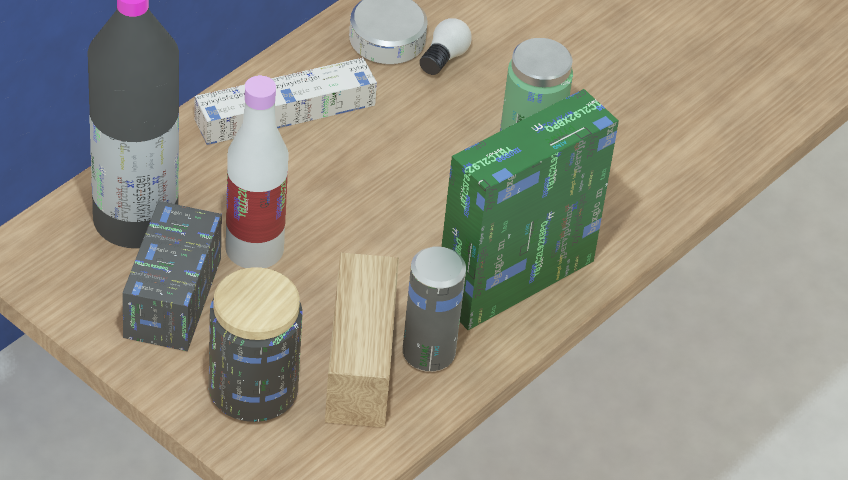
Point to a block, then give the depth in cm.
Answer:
(361, 340), 252.0 cm

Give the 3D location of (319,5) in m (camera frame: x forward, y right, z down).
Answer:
(3.627, -0.144, -0.323)

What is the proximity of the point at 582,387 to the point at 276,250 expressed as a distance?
0.95 m

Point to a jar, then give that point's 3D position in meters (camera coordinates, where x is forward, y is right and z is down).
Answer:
[254, 344], at (2.453, -0.158, 0.098)

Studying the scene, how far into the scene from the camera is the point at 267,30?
3559 mm

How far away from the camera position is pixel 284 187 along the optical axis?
261.2 centimetres

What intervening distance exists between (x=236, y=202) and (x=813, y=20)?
2.507 ft

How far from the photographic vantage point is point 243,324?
244.5cm

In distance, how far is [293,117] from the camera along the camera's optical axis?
9.216 ft

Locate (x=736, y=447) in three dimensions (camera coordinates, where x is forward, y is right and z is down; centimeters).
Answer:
(347.4, 41.3, 27.4)

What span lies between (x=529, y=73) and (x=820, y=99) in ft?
1.26

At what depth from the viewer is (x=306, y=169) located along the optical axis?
277.5cm

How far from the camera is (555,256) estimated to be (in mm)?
2656

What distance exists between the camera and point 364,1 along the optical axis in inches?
114.40

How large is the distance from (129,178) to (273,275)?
0.698 feet

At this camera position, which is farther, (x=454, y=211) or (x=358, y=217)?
(x=358, y=217)

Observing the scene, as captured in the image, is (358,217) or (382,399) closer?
(382,399)

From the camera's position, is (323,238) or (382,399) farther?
(323,238)

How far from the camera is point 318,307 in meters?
2.65
